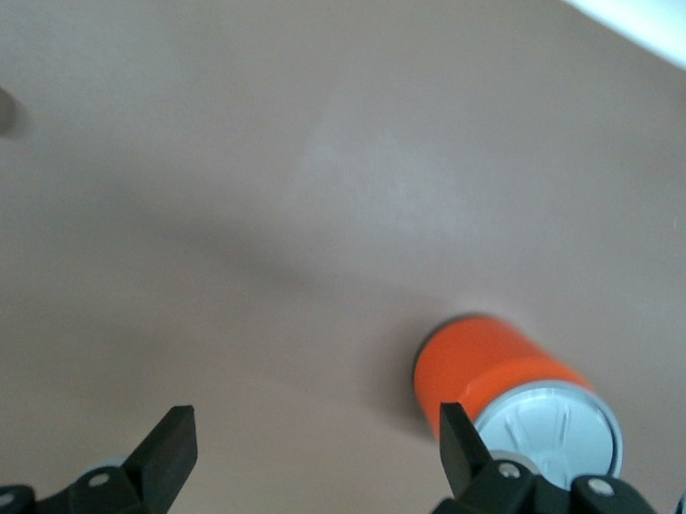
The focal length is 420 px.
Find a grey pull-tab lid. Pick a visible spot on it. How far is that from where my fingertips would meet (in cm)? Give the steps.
Where the fingertips would meet: at (318, 409), depth ≈ 16.4 cm
Grey pull-tab lid: at (555, 423), depth ≈ 41.3 cm
Ahead = object depth − fingertip depth = 41.3 − 16.4 = 24.9 cm
Right of the fingertips ≈ 22.2 cm
Down from the fingertips ≈ 10.6 cm
Distance = √(ahead² + right² + down²) = √(24.9² + 22.2² + 10.6²) = 35.0 cm
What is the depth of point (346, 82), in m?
0.549
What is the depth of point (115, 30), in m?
0.530
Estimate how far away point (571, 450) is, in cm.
41.8
